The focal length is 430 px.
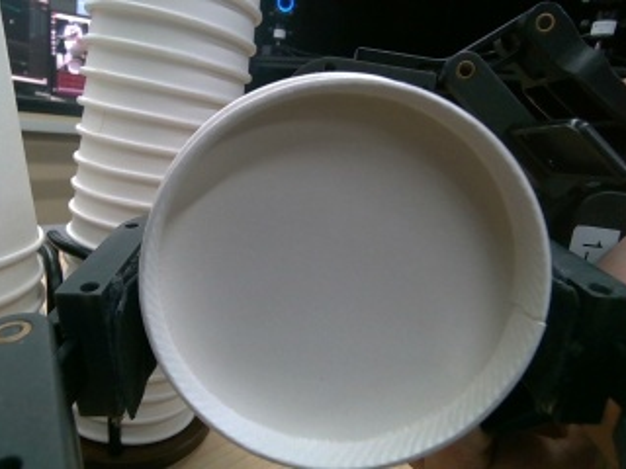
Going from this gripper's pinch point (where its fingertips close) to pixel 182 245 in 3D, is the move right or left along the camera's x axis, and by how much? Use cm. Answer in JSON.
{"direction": "left", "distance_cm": 2.3}

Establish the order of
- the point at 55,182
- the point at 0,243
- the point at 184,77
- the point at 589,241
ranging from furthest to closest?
the point at 55,182
the point at 184,77
the point at 0,243
the point at 589,241

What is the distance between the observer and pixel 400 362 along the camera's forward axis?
8.0 centimetres

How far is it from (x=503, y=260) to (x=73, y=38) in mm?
2215

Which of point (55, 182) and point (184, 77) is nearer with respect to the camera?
point (184, 77)

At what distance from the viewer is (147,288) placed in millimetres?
73

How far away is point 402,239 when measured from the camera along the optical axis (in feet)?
0.26

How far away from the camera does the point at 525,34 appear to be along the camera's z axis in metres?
0.12

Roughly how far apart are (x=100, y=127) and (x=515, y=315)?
18.9cm

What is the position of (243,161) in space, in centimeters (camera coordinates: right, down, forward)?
(-1.3, -1.3, 7.5)

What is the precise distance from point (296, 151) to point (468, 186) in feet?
0.10

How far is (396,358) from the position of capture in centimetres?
8.0

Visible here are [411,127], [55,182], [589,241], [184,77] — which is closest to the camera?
[411,127]

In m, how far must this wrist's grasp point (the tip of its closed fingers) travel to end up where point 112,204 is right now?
0.13

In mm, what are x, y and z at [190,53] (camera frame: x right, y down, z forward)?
(-55, -82, 188)

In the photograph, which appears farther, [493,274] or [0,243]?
[0,243]

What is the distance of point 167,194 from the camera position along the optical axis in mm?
71

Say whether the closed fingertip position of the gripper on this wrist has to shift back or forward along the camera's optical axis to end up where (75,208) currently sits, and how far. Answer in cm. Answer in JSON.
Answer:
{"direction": "forward", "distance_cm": 9.6}

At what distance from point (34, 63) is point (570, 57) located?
2.09 meters

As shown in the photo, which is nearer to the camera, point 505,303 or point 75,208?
point 505,303

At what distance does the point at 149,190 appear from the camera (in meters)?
0.20

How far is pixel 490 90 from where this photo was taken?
0.395 ft

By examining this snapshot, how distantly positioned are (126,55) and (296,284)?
0.16 m

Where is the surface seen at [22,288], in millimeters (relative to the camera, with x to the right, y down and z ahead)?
(-116, 22, 159)

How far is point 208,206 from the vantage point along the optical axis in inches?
3.00

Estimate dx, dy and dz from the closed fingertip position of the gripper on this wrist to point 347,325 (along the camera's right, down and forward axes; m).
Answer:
(0.007, 0.010, -0.033)
